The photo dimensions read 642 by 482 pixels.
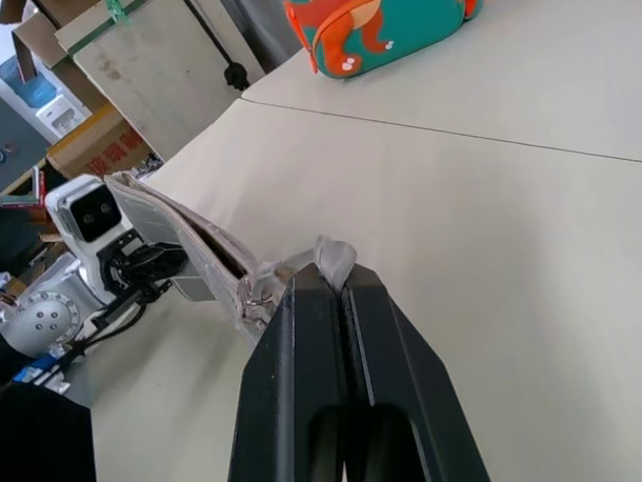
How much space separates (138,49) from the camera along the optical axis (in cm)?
98.1

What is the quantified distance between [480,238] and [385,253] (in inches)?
2.62

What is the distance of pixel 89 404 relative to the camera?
367 mm

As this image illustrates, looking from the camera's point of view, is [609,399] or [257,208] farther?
[257,208]

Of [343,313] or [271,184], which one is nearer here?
[343,313]

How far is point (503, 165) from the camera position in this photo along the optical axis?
30.6 cm

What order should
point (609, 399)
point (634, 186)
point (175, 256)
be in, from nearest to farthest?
point (609, 399) < point (634, 186) < point (175, 256)

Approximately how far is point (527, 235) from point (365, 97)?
319 mm

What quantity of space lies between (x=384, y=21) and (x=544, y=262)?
388mm

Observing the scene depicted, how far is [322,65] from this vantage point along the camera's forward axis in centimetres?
54.2

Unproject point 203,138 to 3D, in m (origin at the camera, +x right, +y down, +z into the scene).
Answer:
(-0.212, -0.185, 0.741)

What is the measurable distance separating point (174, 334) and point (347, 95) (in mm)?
366

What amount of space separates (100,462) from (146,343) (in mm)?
109

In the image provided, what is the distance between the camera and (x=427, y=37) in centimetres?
50.6

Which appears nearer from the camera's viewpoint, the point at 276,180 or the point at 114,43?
the point at 276,180

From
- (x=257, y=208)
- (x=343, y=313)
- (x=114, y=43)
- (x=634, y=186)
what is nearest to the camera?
(x=343, y=313)

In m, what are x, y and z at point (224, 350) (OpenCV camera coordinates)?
(-0.075, 0.086, 0.321)

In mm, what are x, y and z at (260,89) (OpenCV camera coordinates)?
(-114, -283, 773)

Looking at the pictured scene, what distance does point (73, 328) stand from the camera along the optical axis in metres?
0.382

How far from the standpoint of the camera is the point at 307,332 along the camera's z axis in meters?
0.067

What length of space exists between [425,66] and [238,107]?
39.6 centimetres

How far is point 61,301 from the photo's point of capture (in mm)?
373

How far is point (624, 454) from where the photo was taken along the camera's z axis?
6.21 inches
